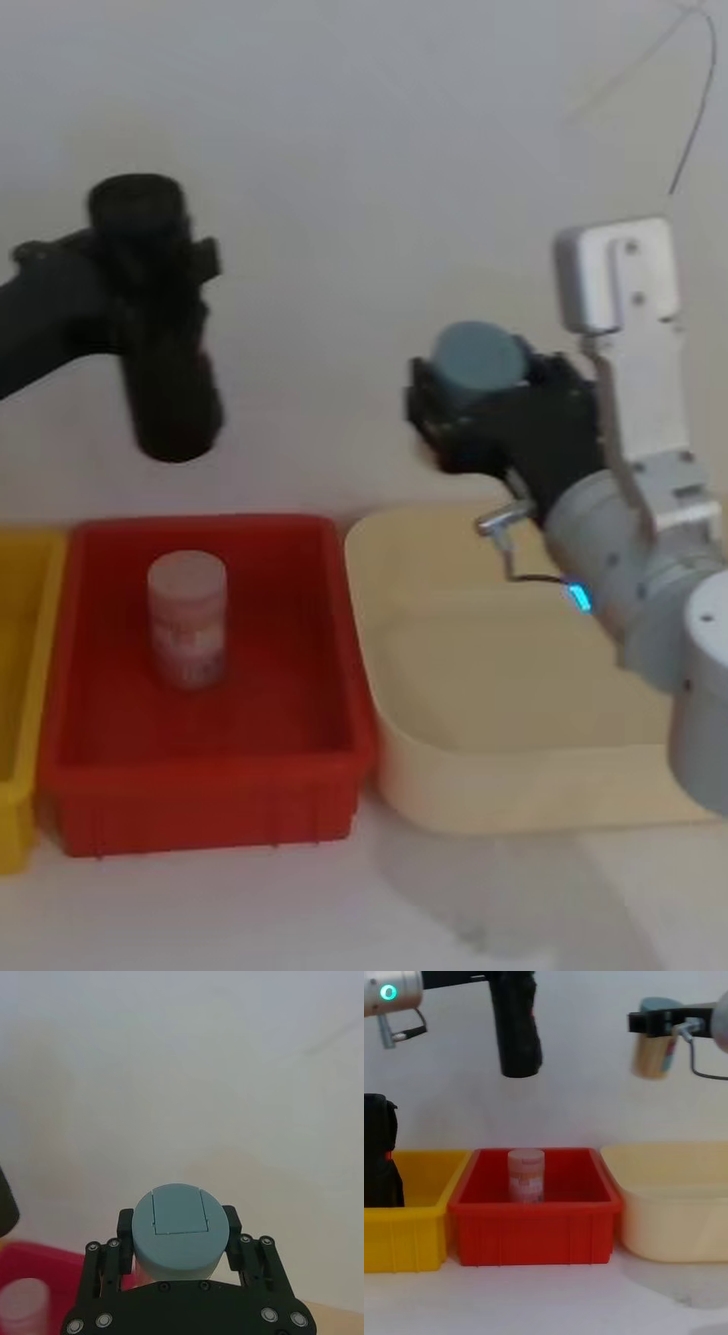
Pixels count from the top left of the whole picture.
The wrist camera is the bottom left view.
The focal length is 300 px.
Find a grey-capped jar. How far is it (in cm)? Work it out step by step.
Position in the image: (179, 1236)
Edge pixels: (132, 1236), (228, 1228)
Apparent span = √((228 - 132)² + (1236 - 1228)²) = 96 px
True span ≈ 4.9 cm
Distance = focal length × true span / apparent span = 300 × 4.9 / 96 = 15.3 cm
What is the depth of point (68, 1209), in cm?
37.0
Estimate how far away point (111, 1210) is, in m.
0.354
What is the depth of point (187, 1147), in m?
0.299
